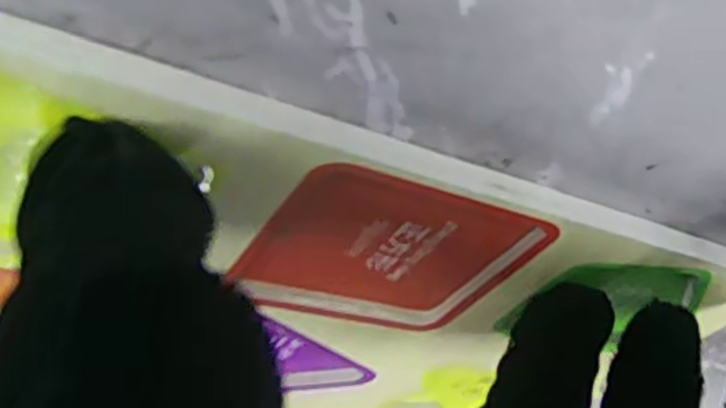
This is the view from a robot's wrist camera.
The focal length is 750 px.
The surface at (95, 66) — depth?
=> 10.0 centimeters, roughly.
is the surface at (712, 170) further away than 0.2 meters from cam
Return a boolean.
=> False
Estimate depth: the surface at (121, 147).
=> Roughly 9.8 centimeters.
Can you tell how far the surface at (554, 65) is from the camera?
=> Looks like 11.0 centimeters.
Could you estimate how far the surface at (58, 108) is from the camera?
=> The depth is 10.4 centimeters.
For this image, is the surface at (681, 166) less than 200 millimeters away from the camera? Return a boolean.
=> True
